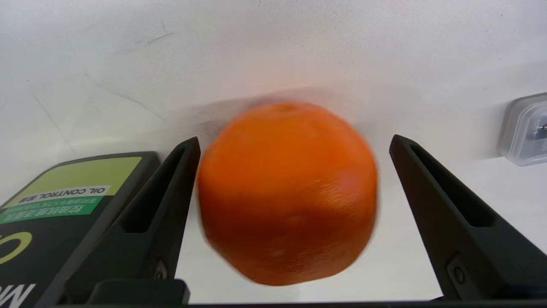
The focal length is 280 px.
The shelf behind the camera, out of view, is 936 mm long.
Prompt: How far from the camera would you say the spot at pixel (419, 170) is? Tell me briefly.
Response: The spot at pixel (419, 170) sits about 99 mm away.

Prompt: The spot at pixel (243, 201) vs the spot at pixel (511, 120), which is nearer the lens? Tell me briefly.
Response: The spot at pixel (243, 201), by the look of it.

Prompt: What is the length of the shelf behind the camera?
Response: 936 mm

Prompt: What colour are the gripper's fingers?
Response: Black

Prompt: I want to know how far the spot at pixel (213, 42) is from the camera. Tell me briefly.
Response: Close to 124 mm.

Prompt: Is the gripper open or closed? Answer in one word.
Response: Open

Prompt: Which of these two is further from the camera: the spot located at (63, 205), the orange located at (286, 192)? Tell me briefly.
Response: It's the spot located at (63, 205).

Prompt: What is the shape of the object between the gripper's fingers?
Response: It is roughly round, like a ball.

